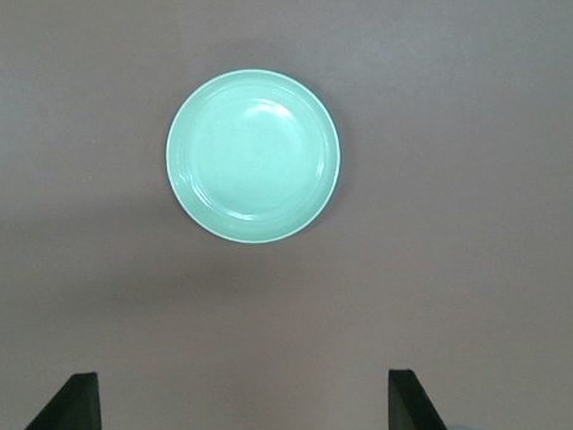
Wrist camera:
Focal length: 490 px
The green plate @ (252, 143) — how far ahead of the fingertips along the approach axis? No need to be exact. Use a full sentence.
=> Counting only the direction the gripper points, the green plate @ (252, 143) is ahead of the jaw tips by 43 centimetres.
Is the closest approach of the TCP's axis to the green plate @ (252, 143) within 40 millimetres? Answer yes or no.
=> no
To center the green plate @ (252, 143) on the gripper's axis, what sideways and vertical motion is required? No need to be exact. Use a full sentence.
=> It's 1 centimetre left and 8 centimetres up in the gripper's frame.
